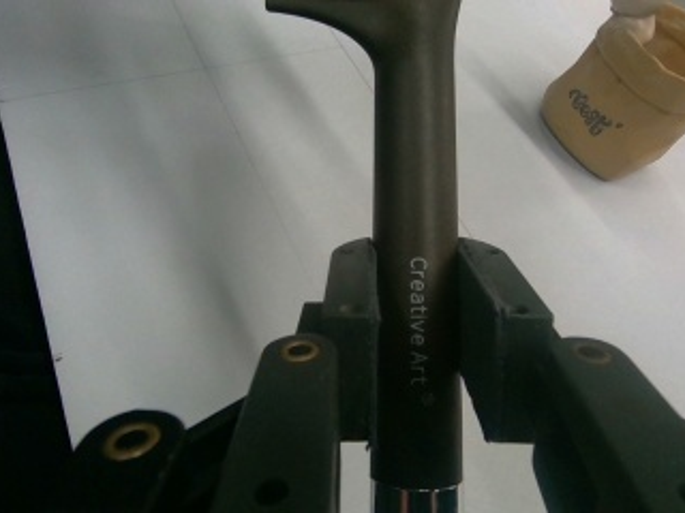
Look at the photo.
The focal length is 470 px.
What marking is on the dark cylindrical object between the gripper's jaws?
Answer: It has the words "Creative Art" printed along it in light letters.
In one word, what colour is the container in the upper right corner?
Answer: Tan
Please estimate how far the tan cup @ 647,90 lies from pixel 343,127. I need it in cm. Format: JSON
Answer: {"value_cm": 16.7}
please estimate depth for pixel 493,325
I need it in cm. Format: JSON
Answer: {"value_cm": 6.8}
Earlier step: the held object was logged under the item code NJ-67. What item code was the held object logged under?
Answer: The held object was logged under item code NJ-67.
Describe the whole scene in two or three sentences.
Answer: A black two-jaw gripper is holding a dark cylindrical object with a shiny band near its bottom and a part jutting out to the side at the top. Below is a pale surface with thin lines and soft shadows. A small container with dark writing sits in the upper right corner.
